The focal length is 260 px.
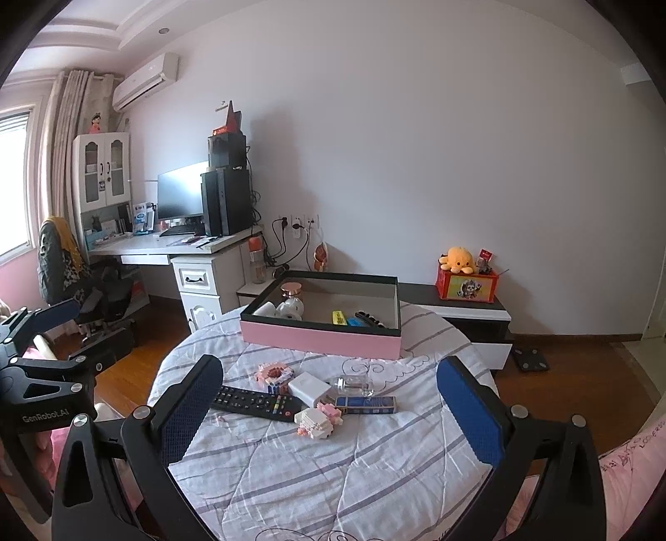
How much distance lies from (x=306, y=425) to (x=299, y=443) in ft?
0.080

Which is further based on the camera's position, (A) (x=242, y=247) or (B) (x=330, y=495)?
(A) (x=242, y=247)

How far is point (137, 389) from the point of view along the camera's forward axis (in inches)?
43.28

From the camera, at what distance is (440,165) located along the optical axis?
3.920 ft

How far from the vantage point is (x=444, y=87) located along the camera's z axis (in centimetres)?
100.9

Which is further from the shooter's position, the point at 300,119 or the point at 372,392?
the point at 300,119

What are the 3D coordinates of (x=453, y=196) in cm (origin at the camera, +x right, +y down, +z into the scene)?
(69.6, -48.9, 123.7)

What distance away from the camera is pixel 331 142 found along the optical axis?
1286mm

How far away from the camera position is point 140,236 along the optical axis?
5.339 ft

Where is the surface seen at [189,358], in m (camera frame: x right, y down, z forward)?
(-0.238, 0.128, 0.386)

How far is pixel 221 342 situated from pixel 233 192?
106.7cm

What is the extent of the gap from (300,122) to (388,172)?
1.959ft

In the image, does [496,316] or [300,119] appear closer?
[496,316]

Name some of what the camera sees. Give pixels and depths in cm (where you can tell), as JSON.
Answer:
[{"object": "black remote", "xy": [257, 404], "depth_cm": 29.7}, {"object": "rose-capped bottle", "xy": [290, 292], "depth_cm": 52.8}, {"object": "pink tray", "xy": [321, 340], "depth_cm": 40.9}, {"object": "blue flat case", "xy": [366, 404], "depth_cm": 29.6}, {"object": "clear small jar", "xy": [352, 385]}, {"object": "white box", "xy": [309, 388], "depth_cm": 31.8}]

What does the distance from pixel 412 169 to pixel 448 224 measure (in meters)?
0.366

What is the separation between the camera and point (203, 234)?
1.355 meters

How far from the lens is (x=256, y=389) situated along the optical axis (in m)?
0.335

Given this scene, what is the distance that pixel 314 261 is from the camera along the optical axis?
5.099 feet
